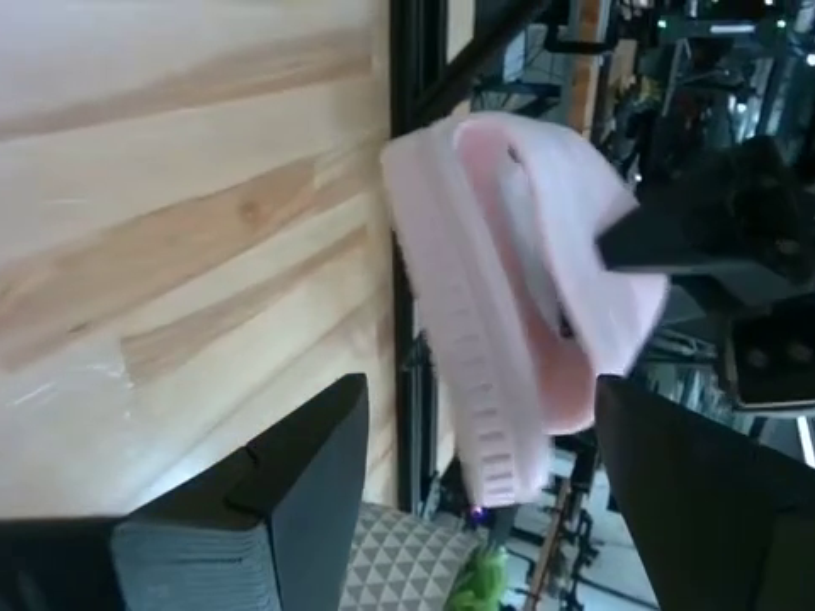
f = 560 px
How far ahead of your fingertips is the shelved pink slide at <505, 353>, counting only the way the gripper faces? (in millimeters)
27 millimeters.
